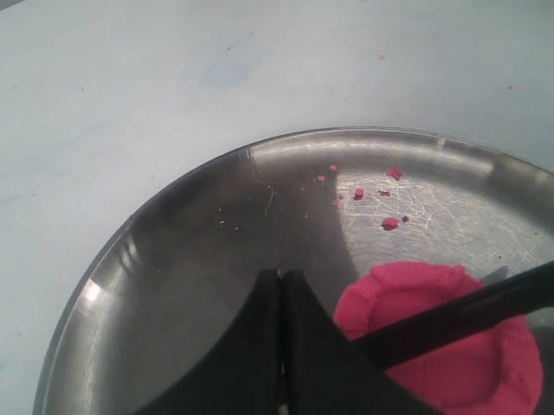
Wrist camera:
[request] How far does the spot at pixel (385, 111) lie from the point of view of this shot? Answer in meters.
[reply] ~0.310 meters
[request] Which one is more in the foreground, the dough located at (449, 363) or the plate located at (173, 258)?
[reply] the dough
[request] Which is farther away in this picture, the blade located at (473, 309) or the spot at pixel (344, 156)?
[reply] the spot at pixel (344, 156)
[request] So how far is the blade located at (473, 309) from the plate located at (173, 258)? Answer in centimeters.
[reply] ~14.0 centimeters
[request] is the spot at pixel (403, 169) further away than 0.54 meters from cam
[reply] no
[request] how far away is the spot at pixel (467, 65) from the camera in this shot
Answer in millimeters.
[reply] ~357 millimeters
